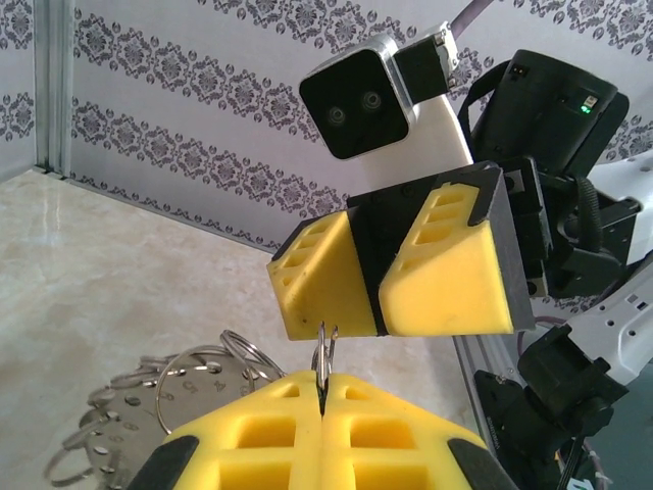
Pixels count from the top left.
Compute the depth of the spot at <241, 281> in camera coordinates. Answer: 562 mm
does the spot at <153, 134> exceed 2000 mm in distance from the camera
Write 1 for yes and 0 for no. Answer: 0
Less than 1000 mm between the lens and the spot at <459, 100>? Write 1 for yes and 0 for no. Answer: 1
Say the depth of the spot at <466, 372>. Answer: 553 mm
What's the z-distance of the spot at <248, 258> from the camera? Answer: 616 mm
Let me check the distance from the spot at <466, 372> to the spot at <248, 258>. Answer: 355 mm
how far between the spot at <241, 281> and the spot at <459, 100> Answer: 416 mm
